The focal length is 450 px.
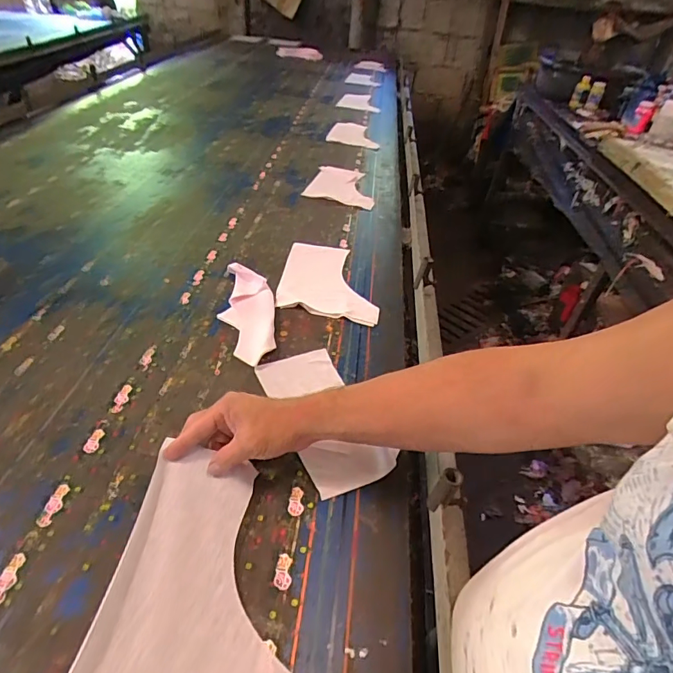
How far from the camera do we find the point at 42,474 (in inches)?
19.41

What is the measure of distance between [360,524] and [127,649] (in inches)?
9.46

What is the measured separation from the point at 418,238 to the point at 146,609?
2.965 ft

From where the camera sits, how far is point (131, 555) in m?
0.429

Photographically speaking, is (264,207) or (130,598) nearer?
(130,598)

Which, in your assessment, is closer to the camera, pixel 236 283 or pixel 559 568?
pixel 559 568

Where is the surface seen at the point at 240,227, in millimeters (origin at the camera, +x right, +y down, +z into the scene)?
(-214, -243, 987)

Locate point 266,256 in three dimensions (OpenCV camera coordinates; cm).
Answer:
(-14.3, -16.3, 91.0)

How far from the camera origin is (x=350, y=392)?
1.594 feet

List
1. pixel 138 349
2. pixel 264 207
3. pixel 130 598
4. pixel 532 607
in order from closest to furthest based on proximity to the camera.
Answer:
pixel 532 607, pixel 130 598, pixel 138 349, pixel 264 207

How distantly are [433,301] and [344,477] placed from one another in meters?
0.444

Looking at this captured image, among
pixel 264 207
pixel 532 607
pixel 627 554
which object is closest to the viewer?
pixel 627 554

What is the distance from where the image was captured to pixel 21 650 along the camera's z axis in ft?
1.208

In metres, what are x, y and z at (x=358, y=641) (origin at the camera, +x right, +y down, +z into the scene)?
(0.019, 0.276, 0.401)

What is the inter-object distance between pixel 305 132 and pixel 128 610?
155.9cm

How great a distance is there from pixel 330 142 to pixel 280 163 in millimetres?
274

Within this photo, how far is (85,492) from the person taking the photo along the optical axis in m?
0.482

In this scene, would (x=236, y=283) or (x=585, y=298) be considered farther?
(x=585, y=298)

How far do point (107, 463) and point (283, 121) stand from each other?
1.589 metres

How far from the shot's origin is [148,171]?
1230 millimetres

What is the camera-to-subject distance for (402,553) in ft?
1.563

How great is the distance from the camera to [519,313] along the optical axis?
261.7cm

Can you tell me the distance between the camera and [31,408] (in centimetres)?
56.0
